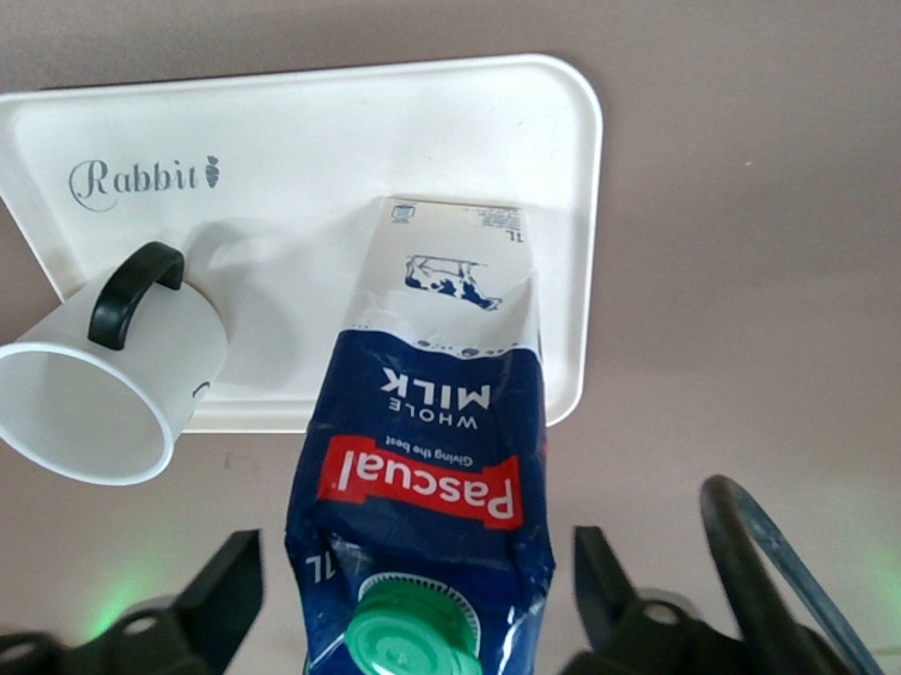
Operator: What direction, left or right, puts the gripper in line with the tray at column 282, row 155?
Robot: Left
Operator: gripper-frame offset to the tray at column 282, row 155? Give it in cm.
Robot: Left: 7.2 cm / up: 13.7 cm / forward: 11.8 cm
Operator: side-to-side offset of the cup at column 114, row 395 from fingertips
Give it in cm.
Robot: Left: 16.6 cm
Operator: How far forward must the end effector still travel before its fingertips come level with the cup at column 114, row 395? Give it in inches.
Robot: 4.9 in
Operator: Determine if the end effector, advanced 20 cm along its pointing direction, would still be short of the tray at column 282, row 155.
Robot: No
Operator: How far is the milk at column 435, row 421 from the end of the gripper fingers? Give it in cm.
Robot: 3.6 cm
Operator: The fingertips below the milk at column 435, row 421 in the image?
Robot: Yes
